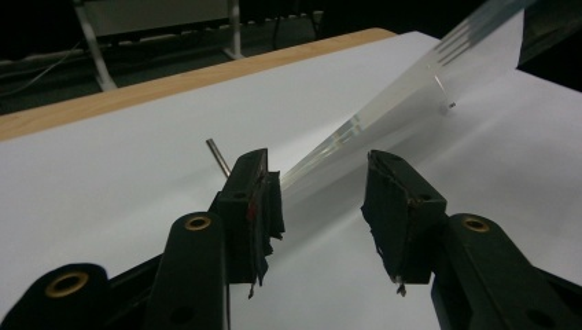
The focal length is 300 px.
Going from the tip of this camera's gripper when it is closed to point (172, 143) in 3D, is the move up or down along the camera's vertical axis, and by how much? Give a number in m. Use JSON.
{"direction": "up", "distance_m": 0.029}

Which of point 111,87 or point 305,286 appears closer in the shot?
point 305,286

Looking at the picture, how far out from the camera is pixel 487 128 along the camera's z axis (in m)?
0.369

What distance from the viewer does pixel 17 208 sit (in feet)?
0.753

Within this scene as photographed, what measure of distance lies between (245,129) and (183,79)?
6.94 inches

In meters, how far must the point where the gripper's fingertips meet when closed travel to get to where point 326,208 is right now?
0.145

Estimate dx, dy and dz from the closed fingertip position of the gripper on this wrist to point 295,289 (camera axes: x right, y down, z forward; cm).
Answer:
(-0.6, 7.6, 8.6)

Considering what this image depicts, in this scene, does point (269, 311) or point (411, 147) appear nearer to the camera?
point (269, 311)

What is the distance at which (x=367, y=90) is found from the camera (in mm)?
418

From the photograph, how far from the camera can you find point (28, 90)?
148.0cm

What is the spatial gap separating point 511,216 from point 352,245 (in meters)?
0.154

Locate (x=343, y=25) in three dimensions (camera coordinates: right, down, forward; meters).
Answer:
(0.252, -0.668, 1.420)

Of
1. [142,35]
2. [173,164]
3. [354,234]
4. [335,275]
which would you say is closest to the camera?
[335,275]

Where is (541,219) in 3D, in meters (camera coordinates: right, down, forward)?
(0.223, 0.048, 0.263)

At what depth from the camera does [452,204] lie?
0.268 m

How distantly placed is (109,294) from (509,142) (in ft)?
1.379

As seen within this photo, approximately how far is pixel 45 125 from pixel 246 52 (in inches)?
70.86

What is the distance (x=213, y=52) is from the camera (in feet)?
6.442

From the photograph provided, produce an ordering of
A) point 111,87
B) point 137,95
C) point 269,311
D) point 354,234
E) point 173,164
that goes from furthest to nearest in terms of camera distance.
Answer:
1. point 111,87
2. point 137,95
3. point 173,164
4. point 354,234
5. point 269,311

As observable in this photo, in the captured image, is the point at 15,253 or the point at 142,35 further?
the point at 142,35

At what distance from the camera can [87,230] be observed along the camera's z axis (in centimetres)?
22.0

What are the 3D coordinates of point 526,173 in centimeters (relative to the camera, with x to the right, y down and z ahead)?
(24.6, 0.9, 30.9)

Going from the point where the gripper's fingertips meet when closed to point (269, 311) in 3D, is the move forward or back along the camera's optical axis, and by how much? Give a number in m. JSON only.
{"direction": "forward", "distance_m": 0.074}

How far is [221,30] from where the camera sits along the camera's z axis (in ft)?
7.444

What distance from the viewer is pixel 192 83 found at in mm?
428

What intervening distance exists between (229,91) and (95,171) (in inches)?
7.21

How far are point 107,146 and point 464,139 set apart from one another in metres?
0.386
